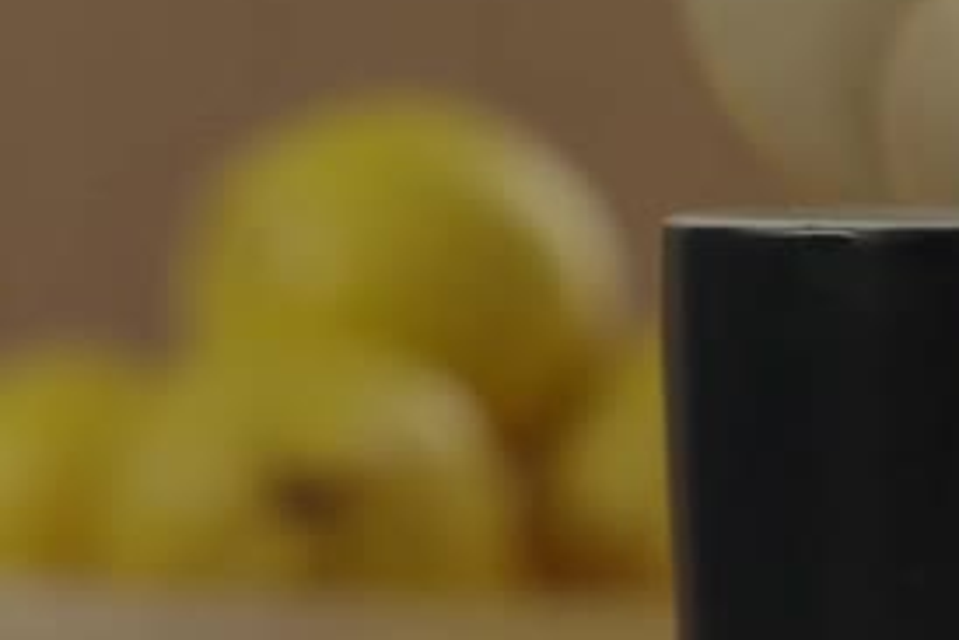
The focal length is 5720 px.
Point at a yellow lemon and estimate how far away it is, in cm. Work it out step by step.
Position in the image: (418, 246)
Edges: (204, 197), (624, 295)
Size in pixels = √((624 − 204)² + (295 − 197)²) = 431 px
True size ≈ 8.6 cm
Depth = focal length × true size / size in pixels = 5720 × 8.6 / 431 = 114.1 cm
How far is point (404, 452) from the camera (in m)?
1.077
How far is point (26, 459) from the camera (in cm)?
110.8
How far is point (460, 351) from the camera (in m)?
1.135
